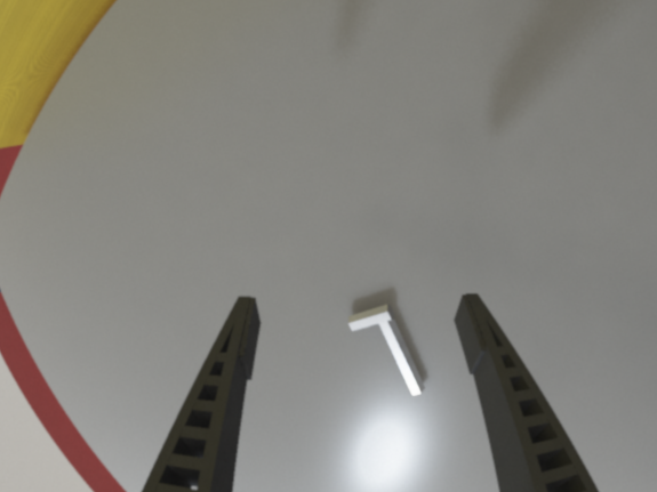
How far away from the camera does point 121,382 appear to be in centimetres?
34.0

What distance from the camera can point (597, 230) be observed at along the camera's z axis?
0.149 meters

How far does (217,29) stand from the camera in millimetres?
187

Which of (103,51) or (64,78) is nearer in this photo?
(103,51)

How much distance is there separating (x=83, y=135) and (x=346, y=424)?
314 mm

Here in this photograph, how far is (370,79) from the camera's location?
6.63 inches

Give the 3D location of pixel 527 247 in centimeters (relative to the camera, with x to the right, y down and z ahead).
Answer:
(10.0, 0.1, 16.5)

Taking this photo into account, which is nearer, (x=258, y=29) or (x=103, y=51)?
(x=258, y=29)

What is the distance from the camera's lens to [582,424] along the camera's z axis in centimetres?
17.8

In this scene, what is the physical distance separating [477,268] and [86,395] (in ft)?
1.666

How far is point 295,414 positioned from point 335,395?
0.044 metres

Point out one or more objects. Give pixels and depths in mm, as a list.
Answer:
- hex key (393, 339): 197 mm

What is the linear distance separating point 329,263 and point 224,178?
83 millimetres

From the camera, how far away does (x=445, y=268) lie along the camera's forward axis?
0.184 m

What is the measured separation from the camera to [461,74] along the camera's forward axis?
153mm

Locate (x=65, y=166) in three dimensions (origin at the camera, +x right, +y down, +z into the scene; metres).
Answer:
(-0.246, -0.074, 0.273)

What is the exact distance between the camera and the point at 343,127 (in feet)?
0.593

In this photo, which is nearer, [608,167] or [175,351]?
[608,167]
